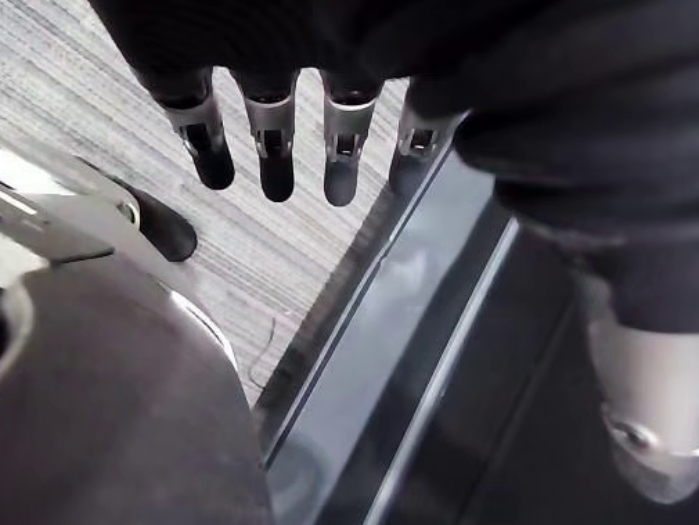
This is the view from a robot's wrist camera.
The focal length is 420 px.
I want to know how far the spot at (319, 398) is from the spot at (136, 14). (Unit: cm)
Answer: Approx. 50.7 centimetres
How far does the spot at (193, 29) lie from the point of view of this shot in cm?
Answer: Approx. 7.5 centimetres
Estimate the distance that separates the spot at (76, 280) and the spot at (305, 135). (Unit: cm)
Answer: Approx. 57.0 centimetres
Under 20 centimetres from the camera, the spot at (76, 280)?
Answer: Yes
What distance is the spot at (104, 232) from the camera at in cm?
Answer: Approx. 23.7 centimetres
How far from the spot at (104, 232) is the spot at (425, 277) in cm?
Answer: Approx. 44.7 centimetres
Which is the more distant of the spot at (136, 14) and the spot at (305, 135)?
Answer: The spot at (305, 135)
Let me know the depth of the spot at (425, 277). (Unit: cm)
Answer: Approx. 60.5 centimetres
